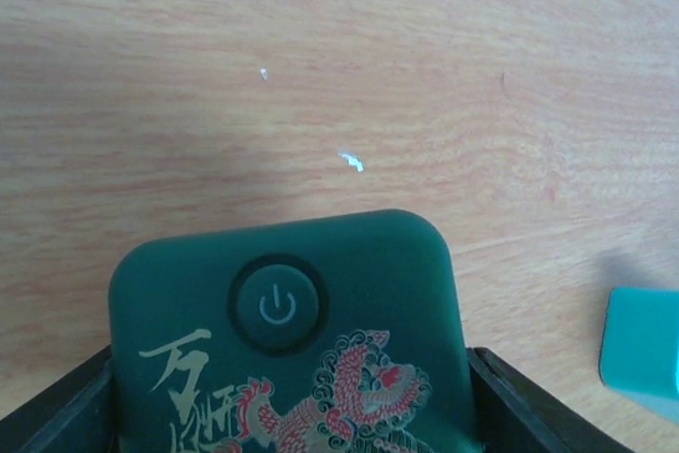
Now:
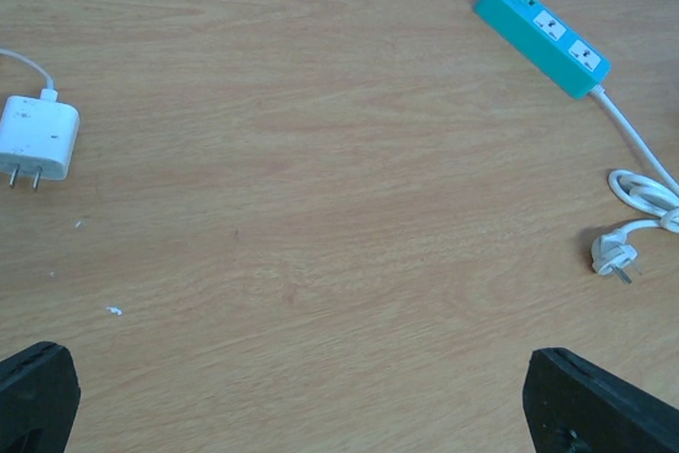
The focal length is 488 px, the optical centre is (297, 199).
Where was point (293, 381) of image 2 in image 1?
[547, 311]
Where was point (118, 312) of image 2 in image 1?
[358, 166]
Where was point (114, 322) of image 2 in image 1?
[353, 182]
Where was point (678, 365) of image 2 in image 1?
out of view
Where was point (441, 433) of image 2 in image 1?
hidden
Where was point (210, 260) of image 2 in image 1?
[472, 110]
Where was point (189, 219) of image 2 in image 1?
[450, 35]
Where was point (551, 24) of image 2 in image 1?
out of view
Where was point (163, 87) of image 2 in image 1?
out of view
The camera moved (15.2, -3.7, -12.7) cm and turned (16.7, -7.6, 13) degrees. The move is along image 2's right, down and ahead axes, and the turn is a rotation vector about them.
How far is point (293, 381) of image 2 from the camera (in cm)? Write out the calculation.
Match in image 1: (547, 311)
Lens distortion: small
Corrected for the turn = (547, 311) rotated by (-16.7, 7.6, -13) degrees = (710, 410)
Shift in x = 710 − 293 = 417 px
Pixels from centre = 710 − 297 = 413 px
Depth = (focal length × move right − pixels from centre × move ahead) ÷ shift = (488 × 15.2 − 413 × (-12.7)) ÷ 417 = (7417.6 − (-5245.1)) ÷ 417 = 12662.7 ÷ 417 = 30.4 cm
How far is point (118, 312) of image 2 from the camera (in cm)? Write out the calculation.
Match in image 1: (358, 166)
Lens distortion: small
Corrected for the turn = (358, 166) rotated by (-16.7, 7.6, -13) degrees = (434, 289)
Shift in x = 434 − 118 = 316 px
Pixels from centre = 434 − 297 = 137 px
Depth = (focal length × move right − pixels from centre × move ahead) ÷ shift = (488 × 15.2 − 137 × (-12.7)) ÷ 316 = (7417.6 − (-1739.9)) ÷ 316 = 9157.5 ÷ 316 = 29.0 cm
